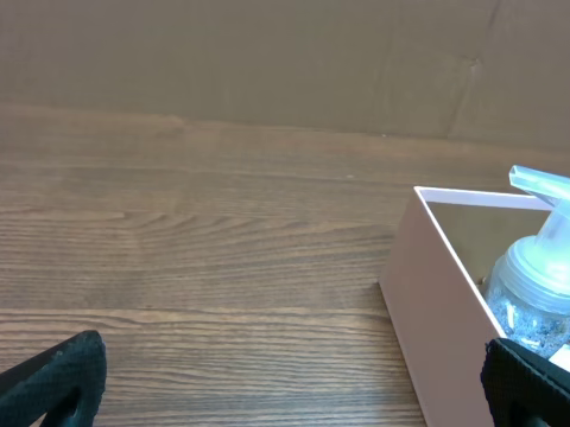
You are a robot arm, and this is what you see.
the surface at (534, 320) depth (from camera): 20 centimeters
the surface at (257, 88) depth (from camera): 58 centimeters
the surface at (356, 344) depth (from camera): 29 centimeters
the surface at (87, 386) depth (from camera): 9 centimeters
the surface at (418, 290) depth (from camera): 27 centimeters
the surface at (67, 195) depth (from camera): 40 centimeters
